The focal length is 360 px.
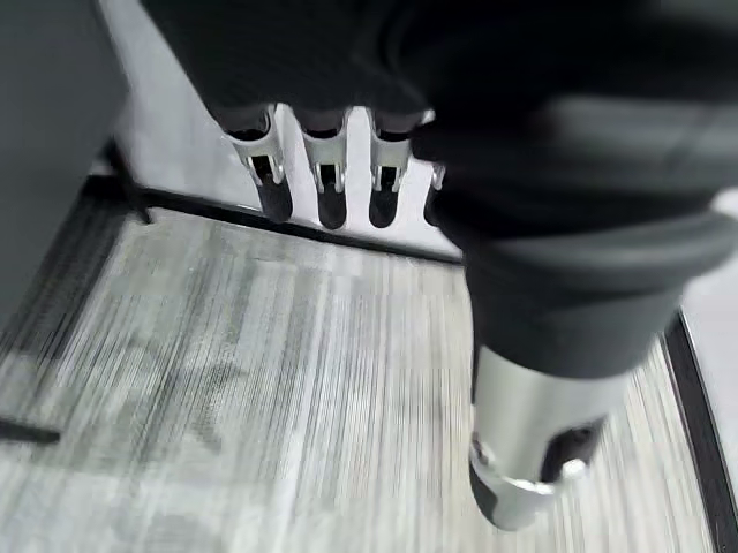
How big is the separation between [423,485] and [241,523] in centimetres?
29.1

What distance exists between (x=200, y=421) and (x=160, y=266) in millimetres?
294

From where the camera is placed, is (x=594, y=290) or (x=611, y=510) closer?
(x=594, y=290)

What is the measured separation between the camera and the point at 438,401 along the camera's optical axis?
69.5 cm

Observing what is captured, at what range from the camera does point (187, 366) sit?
0.605 meters

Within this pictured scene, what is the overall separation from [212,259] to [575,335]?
0.728 m

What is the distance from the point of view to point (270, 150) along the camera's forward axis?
0.134 metres

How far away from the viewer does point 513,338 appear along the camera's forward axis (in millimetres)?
79

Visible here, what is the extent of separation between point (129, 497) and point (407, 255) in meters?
0.634

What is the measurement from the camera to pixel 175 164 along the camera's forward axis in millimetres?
606

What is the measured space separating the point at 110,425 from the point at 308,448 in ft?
0.966

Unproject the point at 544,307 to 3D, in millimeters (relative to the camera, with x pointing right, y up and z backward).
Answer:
(32, -2, -69)

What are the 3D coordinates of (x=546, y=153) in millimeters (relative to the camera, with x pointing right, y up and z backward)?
(23, 19, -48)

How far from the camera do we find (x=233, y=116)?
0.095 m

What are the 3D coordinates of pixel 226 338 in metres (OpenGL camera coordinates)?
(-0.265, -0.072, -0.642)

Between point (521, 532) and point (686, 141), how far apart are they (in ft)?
2.466

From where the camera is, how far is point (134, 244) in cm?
67.3

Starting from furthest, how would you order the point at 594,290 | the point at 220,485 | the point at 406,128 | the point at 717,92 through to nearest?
1. the point at 220,485
2. the point at 406,128
3. the point at 594,290
4. the point at 717,92

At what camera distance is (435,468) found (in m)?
0.636

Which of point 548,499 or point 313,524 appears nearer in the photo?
point 548,499

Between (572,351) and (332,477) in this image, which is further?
(332,477)

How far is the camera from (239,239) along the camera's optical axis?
739 mm

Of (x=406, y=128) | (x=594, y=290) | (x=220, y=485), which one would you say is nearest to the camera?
(x=594, y=290)
